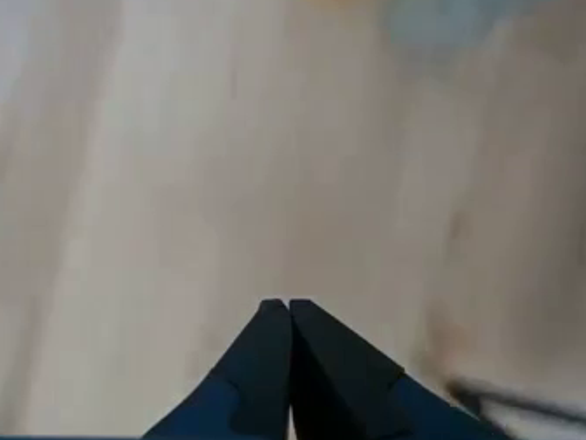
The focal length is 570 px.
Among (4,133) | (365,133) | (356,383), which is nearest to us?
(356,383)

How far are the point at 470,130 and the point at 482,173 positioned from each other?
0.029m

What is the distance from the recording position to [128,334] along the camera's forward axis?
349mm

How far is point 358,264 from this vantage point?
372 millimetres

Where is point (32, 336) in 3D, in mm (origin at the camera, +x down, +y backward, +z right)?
(73, -338, -164)

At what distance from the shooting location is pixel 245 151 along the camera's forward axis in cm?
34.9

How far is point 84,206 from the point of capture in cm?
33.5

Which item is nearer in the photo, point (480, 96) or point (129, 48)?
point (129, 48)

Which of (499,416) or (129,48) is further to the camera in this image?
(499,416)

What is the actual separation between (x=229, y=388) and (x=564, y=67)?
1.249 ft

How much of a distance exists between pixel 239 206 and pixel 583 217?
230mm

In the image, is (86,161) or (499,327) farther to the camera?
(499,327)

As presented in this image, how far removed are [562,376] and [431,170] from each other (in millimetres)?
174

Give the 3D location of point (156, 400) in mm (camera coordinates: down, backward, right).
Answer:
(117, -358, -89)

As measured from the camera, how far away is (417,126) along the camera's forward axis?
0.368 meters

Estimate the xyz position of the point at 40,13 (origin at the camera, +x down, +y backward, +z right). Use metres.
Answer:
(-0.122, -0.317, -0.148)

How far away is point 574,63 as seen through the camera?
1.257 ft

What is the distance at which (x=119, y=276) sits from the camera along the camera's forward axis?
1.129 ft

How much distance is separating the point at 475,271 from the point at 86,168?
0.852 feet

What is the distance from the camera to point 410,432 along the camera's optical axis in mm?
61

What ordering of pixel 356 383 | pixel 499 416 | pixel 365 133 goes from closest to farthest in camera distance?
pixel 356 383 → pixel 365 133 → pixel 499 416

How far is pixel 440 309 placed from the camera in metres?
0.386

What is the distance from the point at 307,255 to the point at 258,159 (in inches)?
2.71
